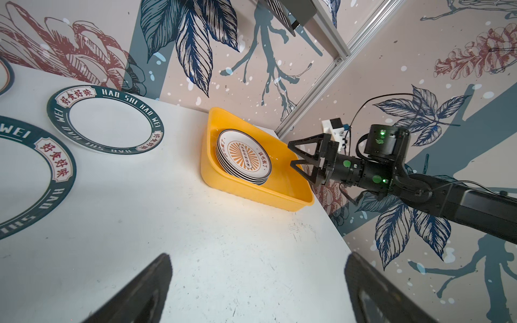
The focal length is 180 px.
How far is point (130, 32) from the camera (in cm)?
38.9
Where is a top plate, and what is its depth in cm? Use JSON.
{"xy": [243, 151], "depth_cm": 53.9}
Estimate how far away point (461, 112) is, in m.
0.501
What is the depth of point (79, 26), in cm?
34.6
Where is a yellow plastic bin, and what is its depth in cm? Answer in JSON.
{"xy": [291, 199], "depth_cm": 47.1}
